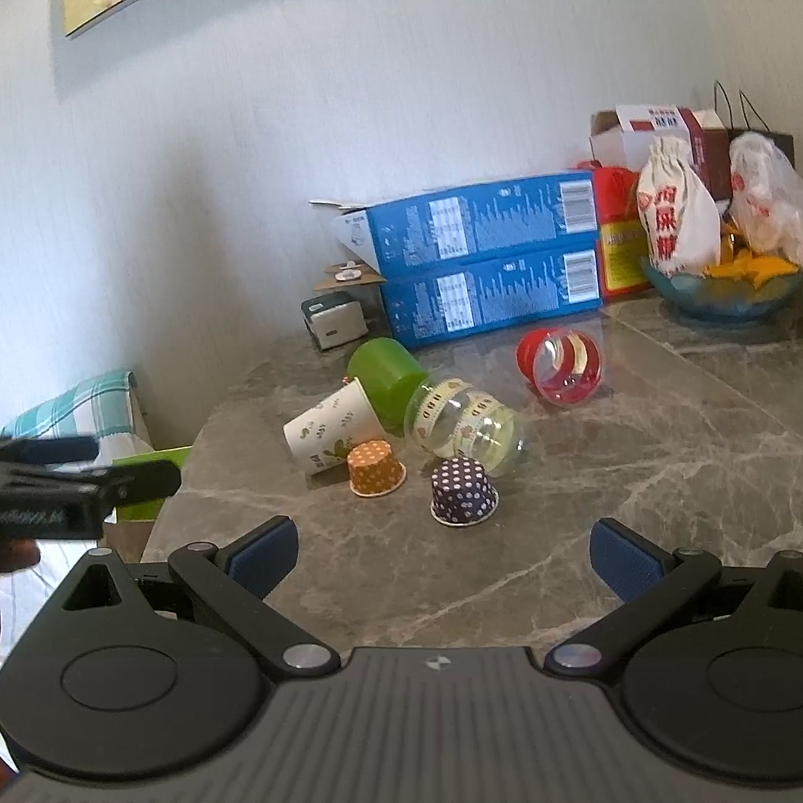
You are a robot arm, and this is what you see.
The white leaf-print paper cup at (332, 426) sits 385 millimetres from the camera.
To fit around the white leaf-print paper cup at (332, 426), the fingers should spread 50 millimetres.
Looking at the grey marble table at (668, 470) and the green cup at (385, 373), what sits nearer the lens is the grey marble table.
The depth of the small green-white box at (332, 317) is 710 millimetres.
